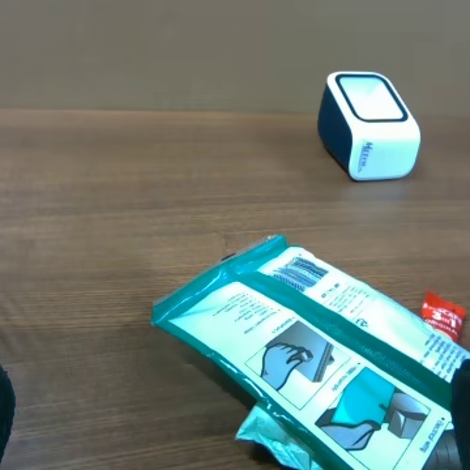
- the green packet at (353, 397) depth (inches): 8.6
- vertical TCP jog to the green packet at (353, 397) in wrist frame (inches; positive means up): -3.9
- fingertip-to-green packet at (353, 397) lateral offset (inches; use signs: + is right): 2.4
